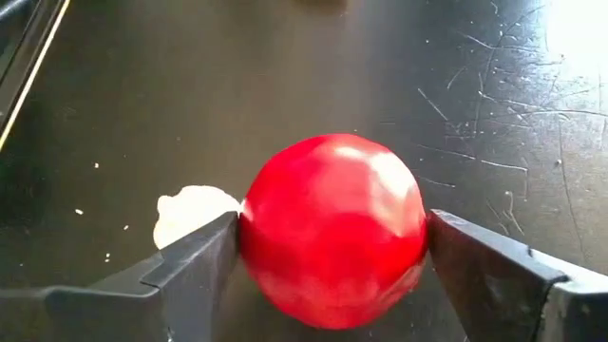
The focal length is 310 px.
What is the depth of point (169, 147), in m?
0.157
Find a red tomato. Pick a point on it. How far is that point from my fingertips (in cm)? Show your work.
Where the fingertips would meet: at (341, 224), depth: about 10.9 cm
Red tomato: at (332, 228), depth: about 8.7 cm
Ahead = object depth - fingertip depth = 8.7 - 10.9 = -2.2 cm
Right of the fingertips: about -0.4 cm
Down from the fingertips: about -0.3 cm
Straight-line distance = sqrt(ahead^2 + right^2 + down^2) = sqrt((-2.2)^2 + (-0.4)^2 + (-0.3)^2) = 2.3 cm
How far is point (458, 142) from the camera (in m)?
0.154
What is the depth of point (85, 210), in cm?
14.8
